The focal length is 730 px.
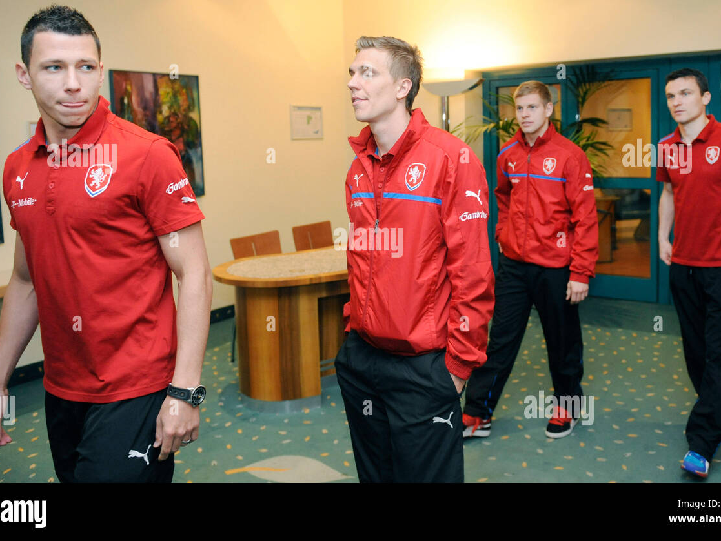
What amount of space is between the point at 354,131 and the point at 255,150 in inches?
61.9

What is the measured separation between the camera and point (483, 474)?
3492mm

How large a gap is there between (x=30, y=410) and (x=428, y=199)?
3.51 metres

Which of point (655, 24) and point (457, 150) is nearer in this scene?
point (457, 150)

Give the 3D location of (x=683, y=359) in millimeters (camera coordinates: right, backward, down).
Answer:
(2323, -5217, 639)

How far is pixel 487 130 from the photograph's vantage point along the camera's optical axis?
7.10m

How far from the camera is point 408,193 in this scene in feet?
7.15

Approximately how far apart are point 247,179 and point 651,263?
3.95 meters

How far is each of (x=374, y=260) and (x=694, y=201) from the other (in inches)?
78.5

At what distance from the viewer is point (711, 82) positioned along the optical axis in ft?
20.8

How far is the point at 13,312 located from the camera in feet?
6.60

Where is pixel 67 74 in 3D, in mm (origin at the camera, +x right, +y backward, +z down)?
(-697, -1740, -466)

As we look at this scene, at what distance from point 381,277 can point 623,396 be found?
2.93 meters

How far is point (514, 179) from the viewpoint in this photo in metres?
3.85

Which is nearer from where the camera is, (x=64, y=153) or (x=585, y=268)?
(x=64, y=153)

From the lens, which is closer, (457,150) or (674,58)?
(457,150)

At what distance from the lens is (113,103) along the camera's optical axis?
224 inches

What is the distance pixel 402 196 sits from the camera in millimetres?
2188

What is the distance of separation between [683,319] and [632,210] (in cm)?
365

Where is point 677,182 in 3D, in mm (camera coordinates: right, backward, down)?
(1547, -3538, -430)

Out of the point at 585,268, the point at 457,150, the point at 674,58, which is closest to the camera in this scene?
the point at 457,150

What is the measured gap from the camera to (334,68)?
26.6 ft

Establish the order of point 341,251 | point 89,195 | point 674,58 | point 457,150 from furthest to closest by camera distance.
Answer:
point 674,58 → point 341,251 → point 457,150 → point 89,195
